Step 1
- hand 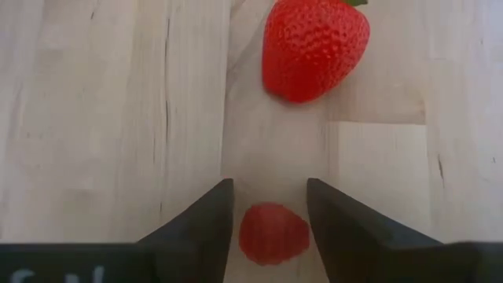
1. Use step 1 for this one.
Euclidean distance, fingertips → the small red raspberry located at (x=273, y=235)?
Around 1.9cm.
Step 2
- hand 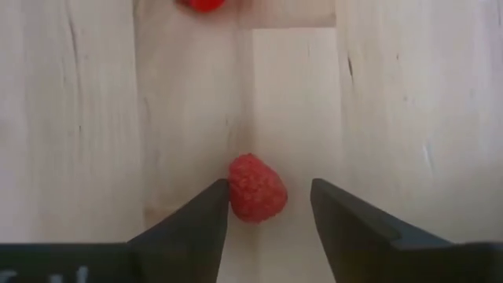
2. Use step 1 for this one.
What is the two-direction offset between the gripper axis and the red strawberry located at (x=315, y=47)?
1.2cm to the right, then 5.6cm up.
